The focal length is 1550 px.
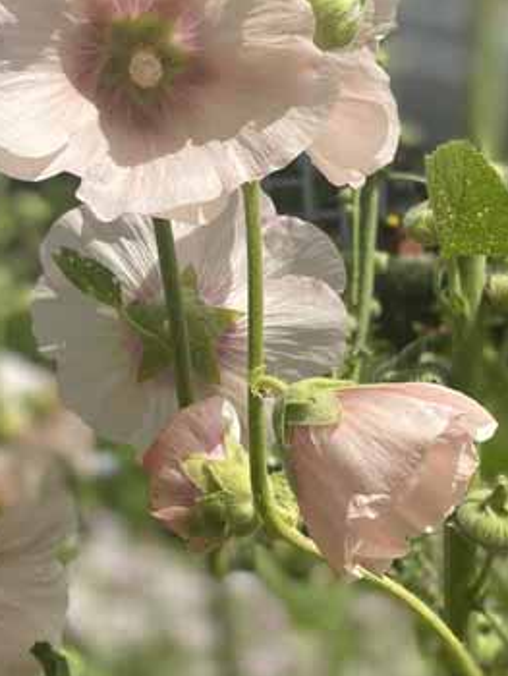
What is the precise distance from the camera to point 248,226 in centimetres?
29

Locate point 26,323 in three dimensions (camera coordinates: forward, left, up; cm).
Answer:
(53, 8, 0)

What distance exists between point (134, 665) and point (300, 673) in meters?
0.21

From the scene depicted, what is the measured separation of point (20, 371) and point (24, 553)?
89cm

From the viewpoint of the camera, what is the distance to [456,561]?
38cm

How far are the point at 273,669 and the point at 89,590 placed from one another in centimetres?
17

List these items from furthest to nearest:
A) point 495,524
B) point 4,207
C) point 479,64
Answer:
1. point 4,207
2. point 495,524
3. point 479,64

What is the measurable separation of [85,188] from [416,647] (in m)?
0.26

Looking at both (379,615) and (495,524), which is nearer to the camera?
(495,524)

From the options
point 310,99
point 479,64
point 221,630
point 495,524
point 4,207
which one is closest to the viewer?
point 479,64

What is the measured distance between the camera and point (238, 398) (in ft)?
1.12

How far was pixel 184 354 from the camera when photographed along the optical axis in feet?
1.05

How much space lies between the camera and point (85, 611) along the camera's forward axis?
3.37 ft

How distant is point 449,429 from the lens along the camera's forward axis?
298 mm

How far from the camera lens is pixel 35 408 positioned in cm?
123

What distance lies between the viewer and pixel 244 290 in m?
0.36

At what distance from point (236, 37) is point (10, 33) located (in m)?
0.04

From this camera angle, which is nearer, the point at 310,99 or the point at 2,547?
the point at 310,99

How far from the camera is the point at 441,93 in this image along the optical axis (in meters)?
1.20

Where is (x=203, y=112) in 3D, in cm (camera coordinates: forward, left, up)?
(31, 1, 4)

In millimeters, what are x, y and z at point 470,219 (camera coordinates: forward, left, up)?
(314, -44, 24)

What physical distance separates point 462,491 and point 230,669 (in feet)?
1.10

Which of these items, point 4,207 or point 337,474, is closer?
point 337,474
